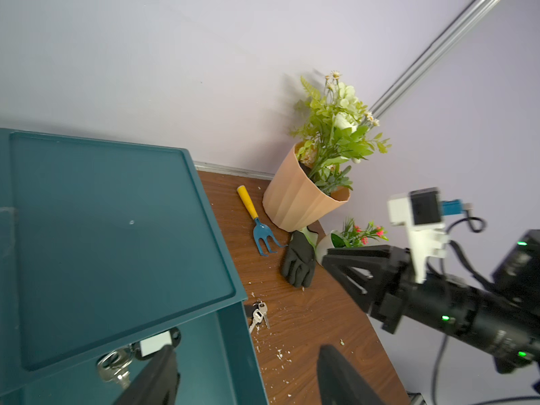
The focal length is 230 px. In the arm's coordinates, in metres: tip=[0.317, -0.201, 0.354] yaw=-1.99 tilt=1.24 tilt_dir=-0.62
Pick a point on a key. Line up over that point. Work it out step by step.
Key: at (258, 317)
Spot straight below the gripper: (167, 385)
Gap right in the image ~ 0.221 m
Gap up in the image ~ 0.149 m
Image right, in the arm's axes = (cos(yaw), sin(yaw)) = (cos(-1.99), sin(-1.99)) = (-0.407, -0.913)
Image up, in the arm's axes = (-sin(yaw), cos(yaw)) = (0.913, -0.407)
Move = gap right * image right + gap up * image up = 0.221 * (-0.407, -0.913) + 0.149 * (0.913, -0.407) = (0.046, -0.262) m
Goal = tip + move = (0.317, -0.201) + (0.046, -0.262) = (0.363, -0.463) m
Distance to move = sqrt(0.046**2 + (-0.262)**2) = 0.266 m
Lined up to begin with (within 0.02 m)? 0.266 >= 0.02, so no
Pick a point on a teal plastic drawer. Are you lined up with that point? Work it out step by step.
Teal plastic drawer: at (111, 262)
Spot straight below the gripper: (167, 385)
Gap right in the image ~ -0.066 m
Gap up in the image ~ 0.078 m
Image right, in the arm's axes = (cos(yaw), sin(yaw)) = (cos(-1.99), sin(-1.99)) = (-0.407, -0.913)
Image up, in the arm's axes = (-sin(yaw), cos(yaw)) = (0.913, -0.407)
Move = gap right * image right + gap up * image up = -0.066 * (-0.407, -0.913) + 0.078 * (0.913, -0.407) = (0.098, 0.029) m
Goal = tip + move = (0.317, -0.201) + (0.098, 0.029) = (0.415, -0.172) m
Distance to move = sqrt(0.098**2 + 0.029**2) = 0.102 m
Lined up (within 0.02 m)? 0.102 >= 0.02, so no
